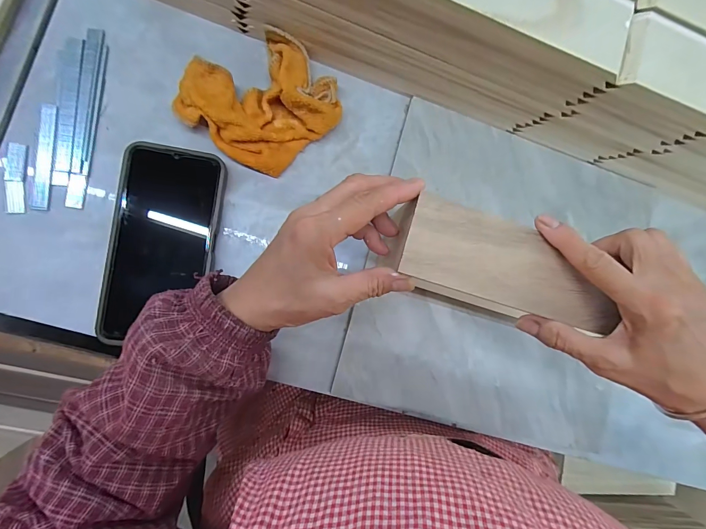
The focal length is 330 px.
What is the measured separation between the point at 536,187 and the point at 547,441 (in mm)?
267

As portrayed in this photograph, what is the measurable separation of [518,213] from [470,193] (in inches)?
2.28

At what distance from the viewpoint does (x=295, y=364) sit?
0.313 metres

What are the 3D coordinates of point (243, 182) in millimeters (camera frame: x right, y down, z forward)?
(-102, -76, 312)

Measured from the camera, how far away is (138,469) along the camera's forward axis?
20.4 centimetres

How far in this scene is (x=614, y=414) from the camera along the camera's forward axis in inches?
14.36

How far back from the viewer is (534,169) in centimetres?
35.2

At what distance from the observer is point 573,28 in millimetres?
234

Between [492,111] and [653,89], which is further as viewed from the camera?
[492,111]

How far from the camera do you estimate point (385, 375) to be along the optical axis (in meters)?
0.321

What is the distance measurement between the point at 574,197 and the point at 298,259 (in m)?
0.323

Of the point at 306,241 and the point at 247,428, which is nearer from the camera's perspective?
the point at 306,241

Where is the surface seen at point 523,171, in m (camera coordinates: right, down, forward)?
(0.178, -0.098, 0.351)

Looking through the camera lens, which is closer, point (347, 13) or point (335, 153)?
point (347, 13)

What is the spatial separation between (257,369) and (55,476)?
0.121 meters

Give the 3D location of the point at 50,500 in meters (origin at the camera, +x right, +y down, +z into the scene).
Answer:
(-0.166, 0.129, 0.183)

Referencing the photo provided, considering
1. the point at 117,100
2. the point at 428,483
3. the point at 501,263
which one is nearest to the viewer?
the point at 428,483

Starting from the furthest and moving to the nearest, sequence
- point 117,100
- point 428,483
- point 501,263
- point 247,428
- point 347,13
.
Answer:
point 247,428 → point 117,100 → point 347,13 → point 501,263 → point 428,483

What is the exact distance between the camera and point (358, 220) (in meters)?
0.210

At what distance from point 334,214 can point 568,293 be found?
0.173 meters

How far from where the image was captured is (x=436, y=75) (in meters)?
0.299

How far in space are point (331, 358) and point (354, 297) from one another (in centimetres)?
12.4

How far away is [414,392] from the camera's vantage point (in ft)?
1.072
